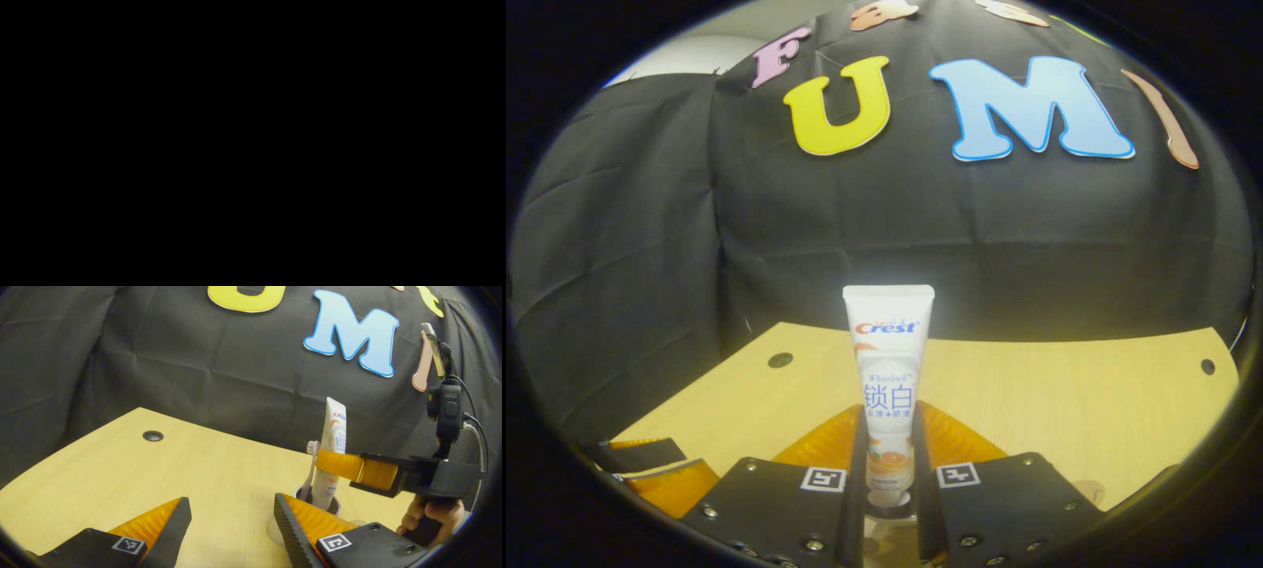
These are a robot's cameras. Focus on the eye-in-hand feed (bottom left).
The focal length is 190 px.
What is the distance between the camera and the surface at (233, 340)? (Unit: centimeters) 65.8
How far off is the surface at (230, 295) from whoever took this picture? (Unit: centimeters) 56.7
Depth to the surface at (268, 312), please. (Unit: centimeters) 59.7
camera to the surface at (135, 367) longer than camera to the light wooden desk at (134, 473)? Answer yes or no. Yes.
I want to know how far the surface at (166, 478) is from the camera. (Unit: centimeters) 41.5
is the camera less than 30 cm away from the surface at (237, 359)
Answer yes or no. No.
